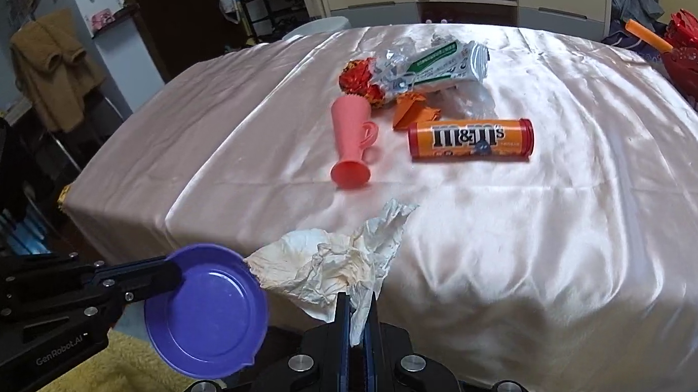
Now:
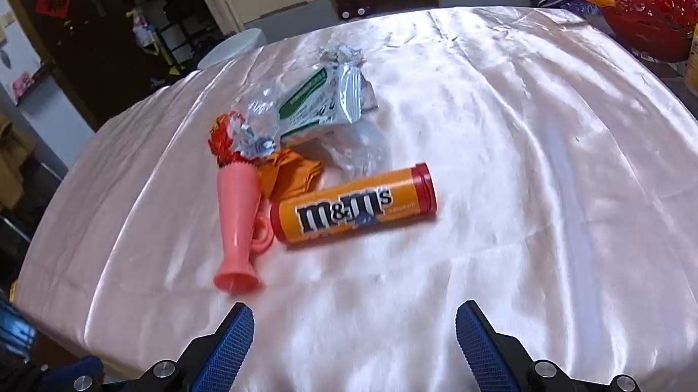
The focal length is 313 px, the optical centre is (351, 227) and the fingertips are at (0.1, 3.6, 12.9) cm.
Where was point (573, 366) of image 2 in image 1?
[627, 272]
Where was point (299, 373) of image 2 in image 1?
[422, 246]
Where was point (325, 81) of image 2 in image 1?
[455, 51]
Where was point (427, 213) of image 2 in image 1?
[524, 155]
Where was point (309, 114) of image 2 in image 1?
[437, 72]
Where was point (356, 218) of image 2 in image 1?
[476, 143]
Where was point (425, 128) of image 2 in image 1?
[519, 107]
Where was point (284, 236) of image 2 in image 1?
[417, 148]
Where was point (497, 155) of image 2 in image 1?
[572, 134]
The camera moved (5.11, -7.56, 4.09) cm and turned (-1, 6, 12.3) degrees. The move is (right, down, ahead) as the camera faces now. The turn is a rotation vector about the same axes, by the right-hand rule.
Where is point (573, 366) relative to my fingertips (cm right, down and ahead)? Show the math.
Match in image 1: (627, 272)
Lens distortion: too large to triangulate
Depth ≈ 11.1 cm
Right of the camera ≈ 10.7 cm
Down from the camera ≈ 6.7 cm
Offset = (right, down, depth) - fingertips = (10.7, 6.7, 11.1) - (0.1, 3.6, 12.9) = (10.6, 3.1, -1.8) cm
Would closing now pinch that exact spot? no
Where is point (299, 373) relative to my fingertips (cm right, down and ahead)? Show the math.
Match in image 1: (422, 246)
Lens distortion: too large to triangulate
Depth ≈ 14.9 cm
Right of the camera ≈ -2.7 cm
Down from the camera ≈ 7.6 cm
Offset = (right, down, depth) - fingertips = (-2.7, 7.6, 14.9) - (0.1, 3.6, 12.9) = (-2.8, 4.0, 2.0) cm
Would closing now pinch that exact spot? no
